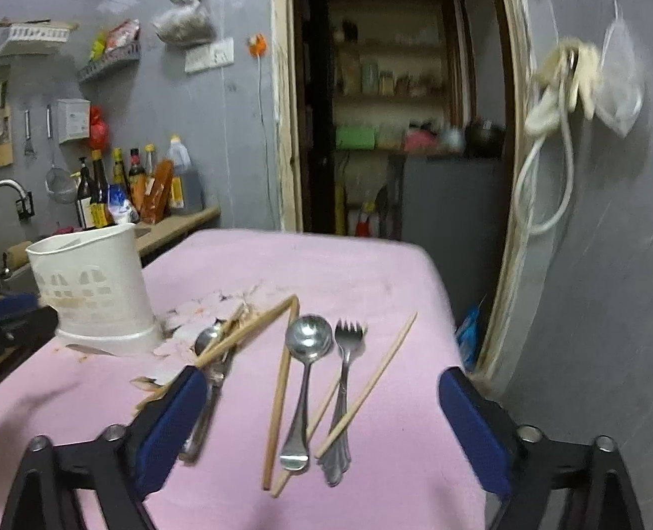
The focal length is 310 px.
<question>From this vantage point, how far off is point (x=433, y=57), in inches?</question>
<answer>67.3</answer>
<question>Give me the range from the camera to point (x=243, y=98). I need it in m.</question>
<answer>0.797</answer>
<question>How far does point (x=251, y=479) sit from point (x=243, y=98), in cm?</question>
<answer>92.2</answer>
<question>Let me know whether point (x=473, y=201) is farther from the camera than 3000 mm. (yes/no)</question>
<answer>no</answer>
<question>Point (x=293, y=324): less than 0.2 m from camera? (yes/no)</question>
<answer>no</answer>
